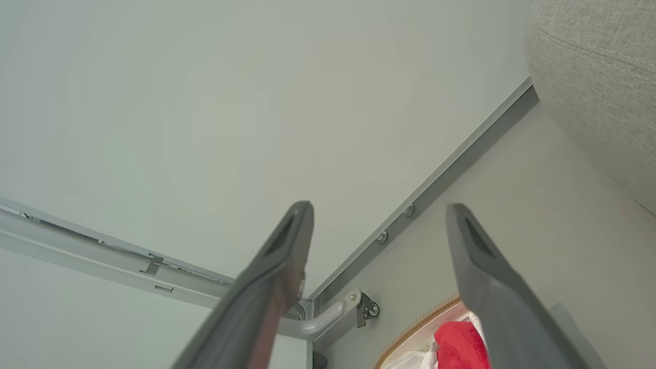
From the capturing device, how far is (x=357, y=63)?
0.587m

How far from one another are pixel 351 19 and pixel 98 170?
0.561 m

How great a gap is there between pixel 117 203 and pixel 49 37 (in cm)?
33.5

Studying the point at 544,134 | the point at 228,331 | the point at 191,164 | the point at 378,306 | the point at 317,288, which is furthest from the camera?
the point at 317,288

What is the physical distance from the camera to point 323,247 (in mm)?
854

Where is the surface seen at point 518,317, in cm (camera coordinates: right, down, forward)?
(3.9, 2.7, 6.3)

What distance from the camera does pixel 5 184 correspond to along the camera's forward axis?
2.284ft

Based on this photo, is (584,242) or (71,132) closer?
(584,242)

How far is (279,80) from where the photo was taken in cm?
60.2

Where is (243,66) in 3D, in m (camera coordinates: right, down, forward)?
(-0.143, -0.202, 0.587)

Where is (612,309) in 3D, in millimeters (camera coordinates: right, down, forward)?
(373, 165, 389)

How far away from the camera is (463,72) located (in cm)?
59.5

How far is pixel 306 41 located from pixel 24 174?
59.9 centimetres

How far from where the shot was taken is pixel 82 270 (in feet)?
2.296

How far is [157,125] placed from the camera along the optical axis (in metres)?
0.644

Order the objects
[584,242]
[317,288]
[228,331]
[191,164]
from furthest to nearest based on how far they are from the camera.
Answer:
[317,288] → [191,164] → [584,242] → [228,331]

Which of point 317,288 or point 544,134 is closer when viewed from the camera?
point 544,134

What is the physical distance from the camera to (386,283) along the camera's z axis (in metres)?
0.820

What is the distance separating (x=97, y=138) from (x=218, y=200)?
0.243m

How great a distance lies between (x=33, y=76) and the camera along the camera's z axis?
57.5 centimetres

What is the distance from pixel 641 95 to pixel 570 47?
0.259 ft

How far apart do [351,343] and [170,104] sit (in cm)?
67.4

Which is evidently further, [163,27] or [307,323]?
[307,323]
